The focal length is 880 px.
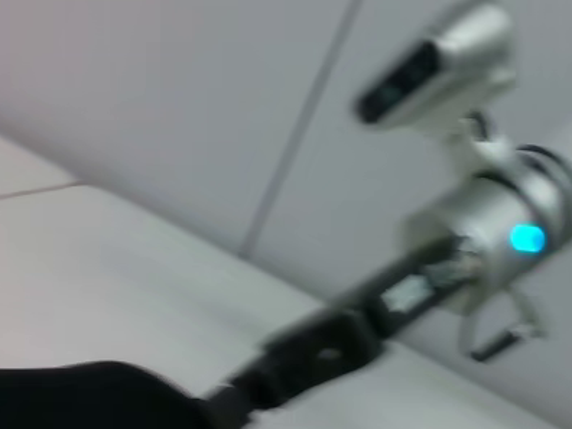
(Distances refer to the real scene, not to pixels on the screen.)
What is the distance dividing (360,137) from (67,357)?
37.8 centimetres

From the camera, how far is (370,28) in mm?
777

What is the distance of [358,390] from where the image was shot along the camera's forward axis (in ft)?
2.114

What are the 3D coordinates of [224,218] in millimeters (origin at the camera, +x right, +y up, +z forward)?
(-58, -4, 836)

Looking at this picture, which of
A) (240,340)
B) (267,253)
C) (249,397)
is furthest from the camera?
(267,253)

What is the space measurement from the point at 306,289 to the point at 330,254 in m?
0.040

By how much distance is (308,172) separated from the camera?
0.810 metres

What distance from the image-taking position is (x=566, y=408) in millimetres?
778

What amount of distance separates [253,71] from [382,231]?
187 mm

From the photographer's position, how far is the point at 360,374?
2.215 feet

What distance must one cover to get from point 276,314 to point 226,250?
0.437 feet

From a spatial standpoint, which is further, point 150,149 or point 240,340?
point 150,149

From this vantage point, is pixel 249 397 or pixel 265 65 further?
pixel 265 65

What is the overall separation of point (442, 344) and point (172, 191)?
292 millimetres

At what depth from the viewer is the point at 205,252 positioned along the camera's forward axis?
0.796m

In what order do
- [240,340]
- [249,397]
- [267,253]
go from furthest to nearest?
[267,253] → [240,340] → [249,397]

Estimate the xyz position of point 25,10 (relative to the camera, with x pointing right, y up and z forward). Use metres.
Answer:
(-0.242, 0.189, 0.847)

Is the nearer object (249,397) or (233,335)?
(249,397)

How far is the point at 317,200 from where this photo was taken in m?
0.812

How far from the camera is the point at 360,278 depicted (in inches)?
31.97

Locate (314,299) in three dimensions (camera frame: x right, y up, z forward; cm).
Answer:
(2.6, -7.8, 80.1)

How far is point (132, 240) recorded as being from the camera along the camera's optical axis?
0.738 metres

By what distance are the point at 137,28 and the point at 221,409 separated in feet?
1.579
